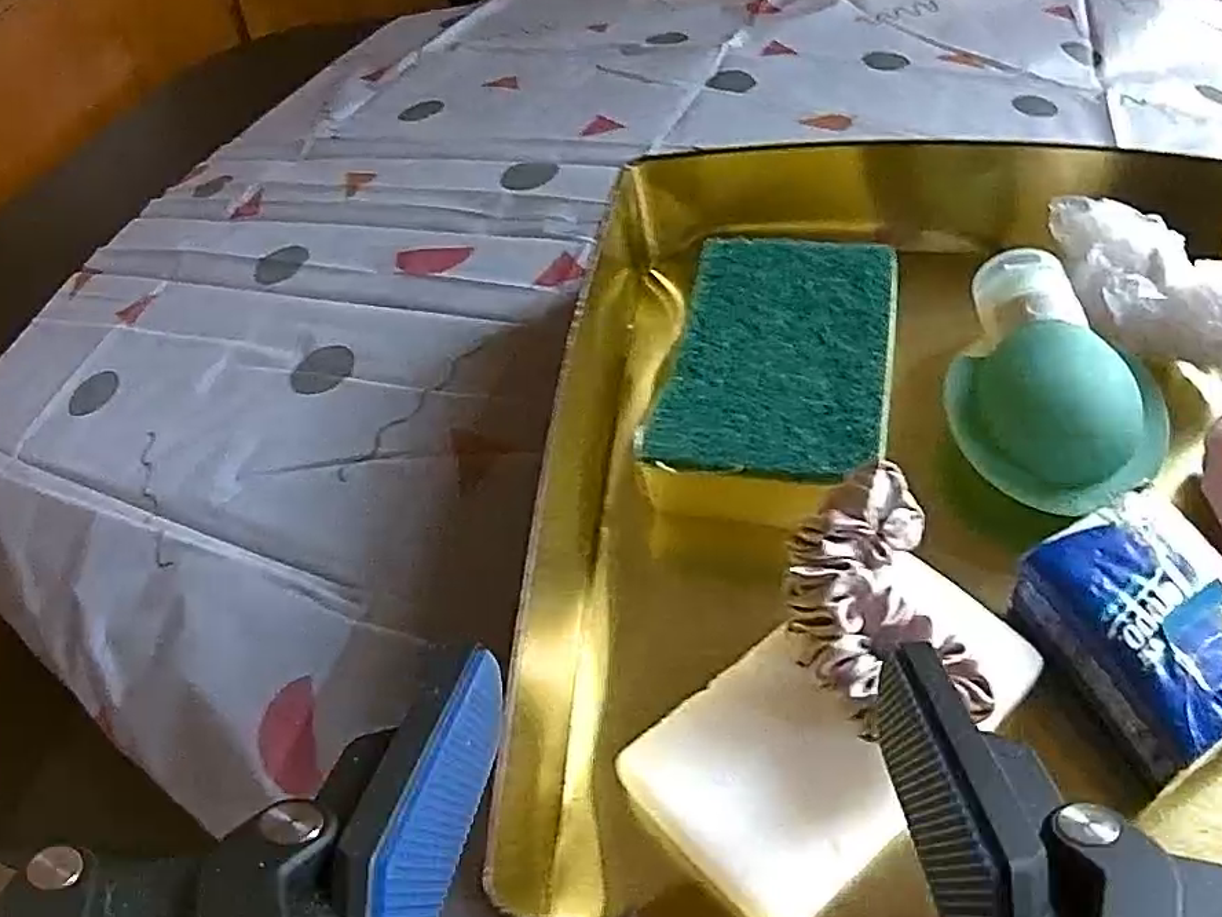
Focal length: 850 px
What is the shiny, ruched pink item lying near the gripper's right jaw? A satin scrunchie
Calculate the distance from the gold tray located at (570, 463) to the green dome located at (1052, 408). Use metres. 0.138 metres
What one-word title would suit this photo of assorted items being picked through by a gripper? Sorting
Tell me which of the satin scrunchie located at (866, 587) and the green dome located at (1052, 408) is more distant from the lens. the green dome
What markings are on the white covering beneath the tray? It has grey dots, red and orange shapes, and thin squiggly lines.
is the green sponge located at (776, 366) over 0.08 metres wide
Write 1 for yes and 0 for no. 0
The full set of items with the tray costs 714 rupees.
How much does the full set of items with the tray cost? The full set with the tray costs 714 rupees.
